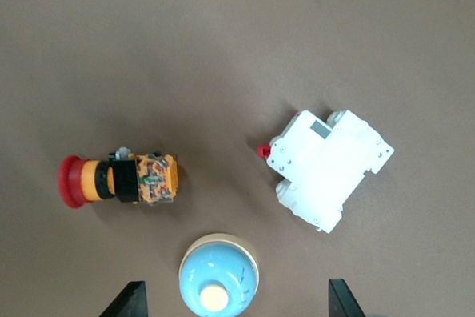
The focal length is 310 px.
Horizontally, the red-capped push button at (120, 179) is offset from the gripper to the left.
Before approaching the white circuit breaker at (329, 167), the arm must first move 60 mm right and 57 mm up.
The axial distance from the jaws to the red-capped push button at (120, 179) is 57 mm.
Ignoring sideways offset, the white circuit breaker at (329, 167) is ahead of the fingertips along the gripper's pointing direction by 51 mm.
The TCP, moving up or down in the tool frame to center on the red-capped push button at (120, 179), needs to go 49 mm up.
